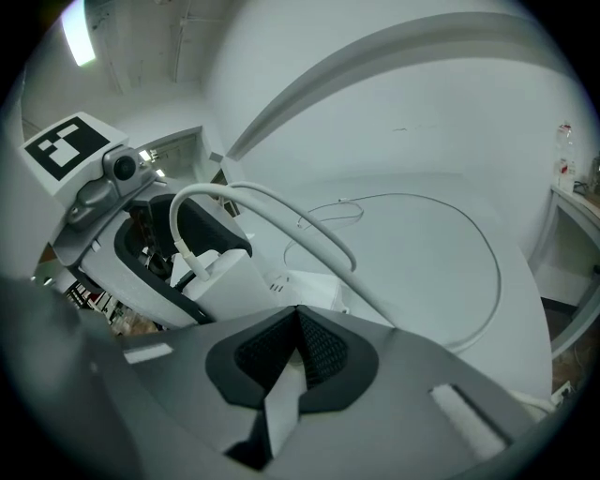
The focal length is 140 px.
the point at (290, 129) distance to camera ... 1.1 metres
distance from camera to the point at (243, 163) ... 2.1 metres
farther one between the point at (262, 174) and the point at (346, 131) ... the point at (262, 174)
